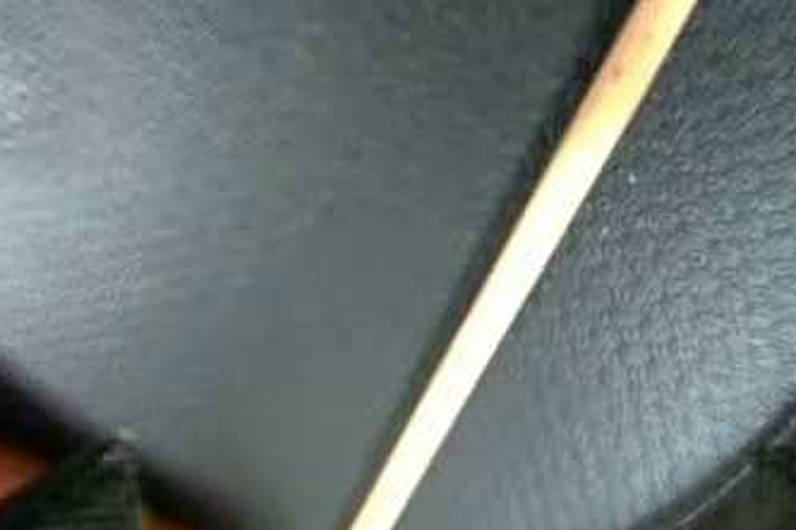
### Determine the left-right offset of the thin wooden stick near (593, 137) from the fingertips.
right: 2.6 cm

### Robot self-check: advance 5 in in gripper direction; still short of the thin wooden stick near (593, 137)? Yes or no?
no

